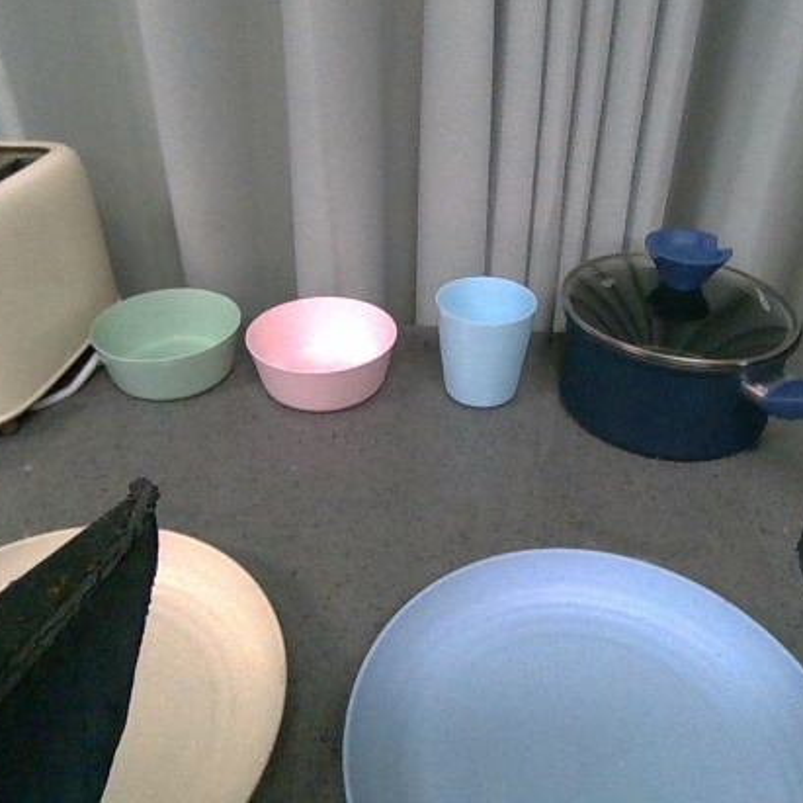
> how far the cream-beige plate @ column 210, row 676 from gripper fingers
32.9 cm.
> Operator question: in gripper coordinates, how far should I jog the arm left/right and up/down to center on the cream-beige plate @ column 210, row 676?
Left by 10.6 cm, then down by 26.1 cm.
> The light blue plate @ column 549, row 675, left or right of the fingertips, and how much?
Right by 6.2 cm.
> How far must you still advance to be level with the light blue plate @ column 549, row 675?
17.9 cm.
